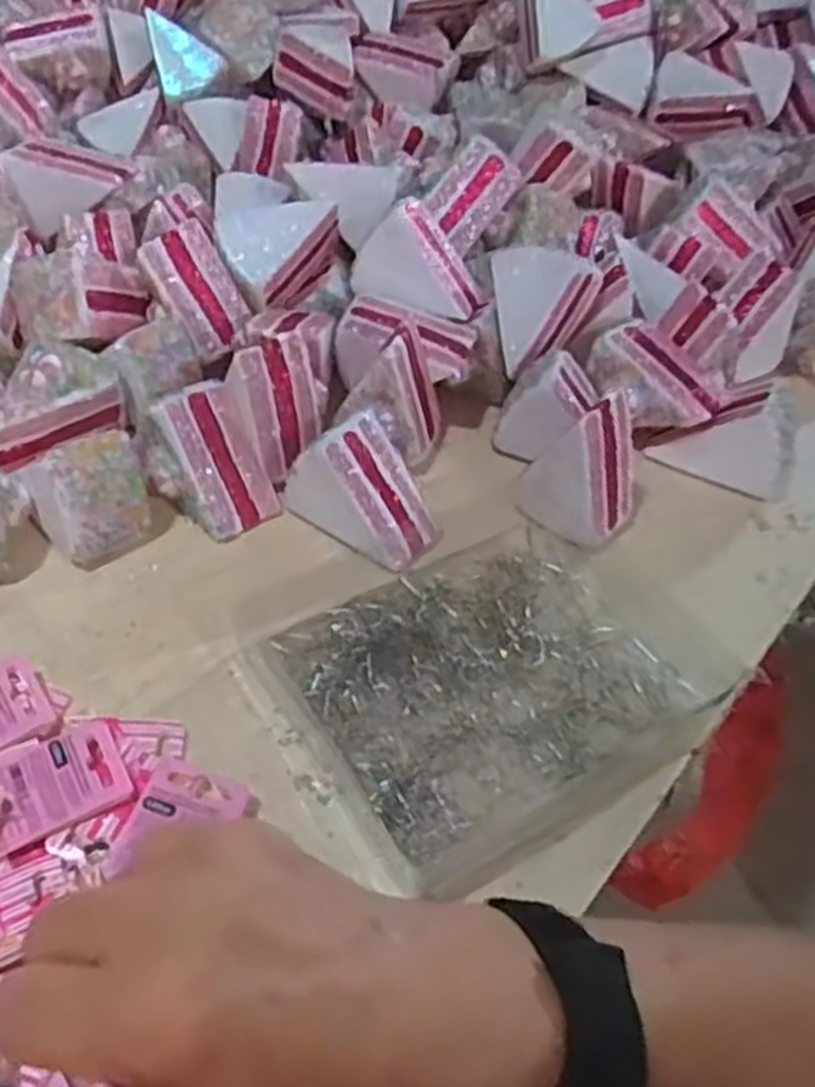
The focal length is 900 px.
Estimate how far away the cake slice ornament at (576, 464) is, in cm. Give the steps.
Opposite edges: (600, 399), (600, 545)
Real size ≈ 9.0 cm
Size in pixels = 545 - 399 = 146 px
Depth = focal length * real size / size in pixels = 900 * 9.0 / 146 = 55.5 cm
